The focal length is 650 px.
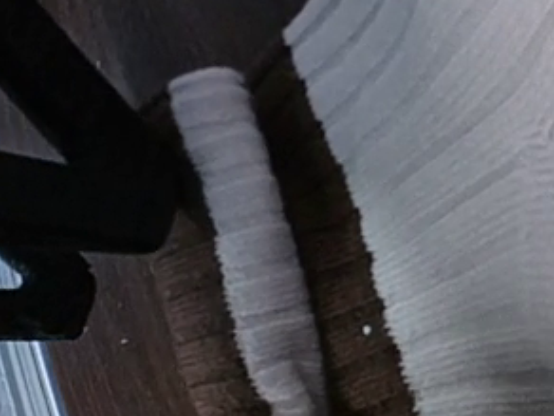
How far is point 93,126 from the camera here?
0.09 meters

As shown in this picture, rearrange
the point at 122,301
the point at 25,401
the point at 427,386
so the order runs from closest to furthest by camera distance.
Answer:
the point at 427,386, the point at 122,301, the point at 25,401

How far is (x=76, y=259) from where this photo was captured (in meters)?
0.13

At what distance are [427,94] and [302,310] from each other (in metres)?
0.04

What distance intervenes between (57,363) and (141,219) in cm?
16.6

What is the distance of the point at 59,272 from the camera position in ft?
0.42

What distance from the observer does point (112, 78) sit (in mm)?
162

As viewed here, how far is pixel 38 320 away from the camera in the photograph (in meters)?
0.12

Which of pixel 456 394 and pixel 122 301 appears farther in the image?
pixel 122 301

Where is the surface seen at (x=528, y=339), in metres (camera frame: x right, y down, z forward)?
(0.027, 0.015, 0.066)

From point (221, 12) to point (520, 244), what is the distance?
0.245 ft

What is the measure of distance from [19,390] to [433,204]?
0.894 feet

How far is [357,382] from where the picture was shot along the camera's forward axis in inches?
3.53

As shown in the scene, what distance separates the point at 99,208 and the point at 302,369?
3.7 cm

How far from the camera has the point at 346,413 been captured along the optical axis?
0.09 m

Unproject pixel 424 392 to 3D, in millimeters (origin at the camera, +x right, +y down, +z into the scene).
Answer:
(19, 24, 80)

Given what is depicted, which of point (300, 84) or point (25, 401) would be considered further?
point (25, 401)

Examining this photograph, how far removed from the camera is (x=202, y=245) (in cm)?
10.2

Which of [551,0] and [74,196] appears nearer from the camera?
[551,0]

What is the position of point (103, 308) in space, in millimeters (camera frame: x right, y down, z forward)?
(-50, 30, 181)

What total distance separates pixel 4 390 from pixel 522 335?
0.973 feet

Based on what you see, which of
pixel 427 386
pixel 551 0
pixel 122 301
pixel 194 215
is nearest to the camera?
pixel 551 0

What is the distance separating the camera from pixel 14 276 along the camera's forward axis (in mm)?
297
